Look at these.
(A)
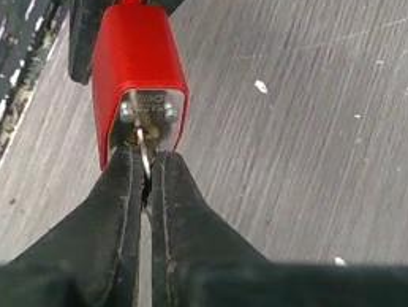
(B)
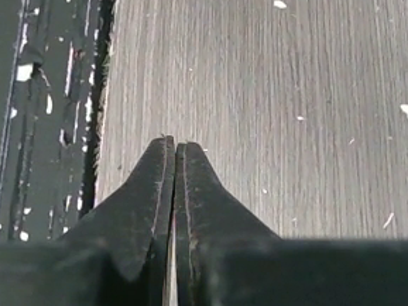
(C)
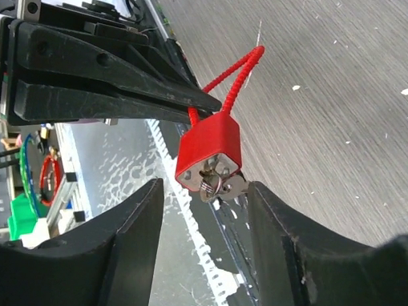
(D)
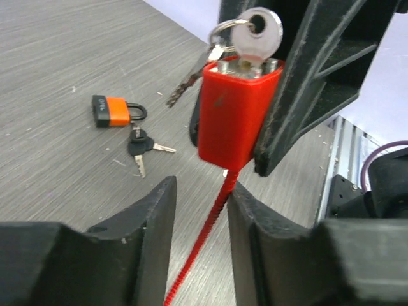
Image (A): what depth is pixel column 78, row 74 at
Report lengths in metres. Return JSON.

{"value_m": 0.204}

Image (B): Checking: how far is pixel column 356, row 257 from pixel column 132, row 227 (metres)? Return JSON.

{"value_m": 0.057}

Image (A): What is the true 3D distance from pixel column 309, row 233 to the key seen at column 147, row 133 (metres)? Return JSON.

{"value_m": 0.221}

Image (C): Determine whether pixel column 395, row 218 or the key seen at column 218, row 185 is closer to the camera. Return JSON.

{"value": "key seen at column 218, row 185"}

